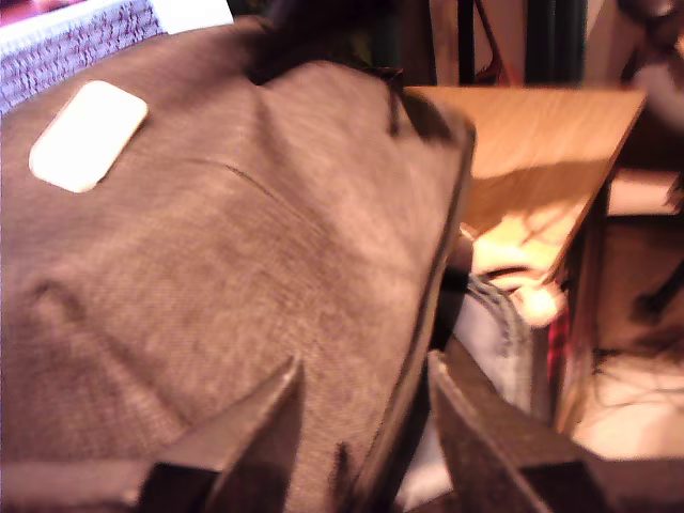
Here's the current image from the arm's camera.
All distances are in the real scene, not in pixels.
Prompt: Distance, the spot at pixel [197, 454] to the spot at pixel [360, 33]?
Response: 22.7 cm.

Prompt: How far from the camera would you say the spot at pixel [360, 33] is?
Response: 25.0 cm.

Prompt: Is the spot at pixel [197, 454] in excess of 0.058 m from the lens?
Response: Yes.

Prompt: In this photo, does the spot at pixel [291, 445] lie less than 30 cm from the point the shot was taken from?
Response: Yes.

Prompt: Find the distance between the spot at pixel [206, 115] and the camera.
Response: 23.5 cm.

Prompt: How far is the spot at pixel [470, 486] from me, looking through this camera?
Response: 9.8 cm.

